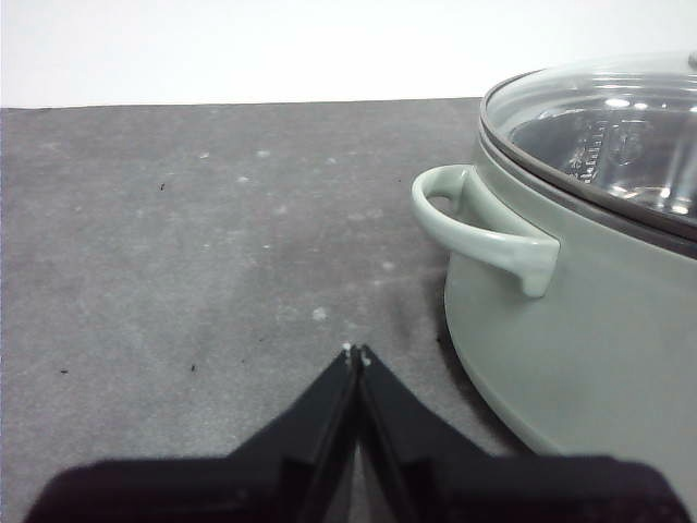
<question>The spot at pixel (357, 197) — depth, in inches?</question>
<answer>18.5 in</answer>
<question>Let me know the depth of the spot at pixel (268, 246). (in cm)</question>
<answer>39.7 cm</answer>
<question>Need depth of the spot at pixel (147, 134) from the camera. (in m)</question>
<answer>0.609 m</answer>
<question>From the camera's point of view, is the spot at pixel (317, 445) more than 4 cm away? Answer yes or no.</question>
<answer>yes</answer>
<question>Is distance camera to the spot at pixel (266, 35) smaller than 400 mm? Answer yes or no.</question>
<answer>no</answer>
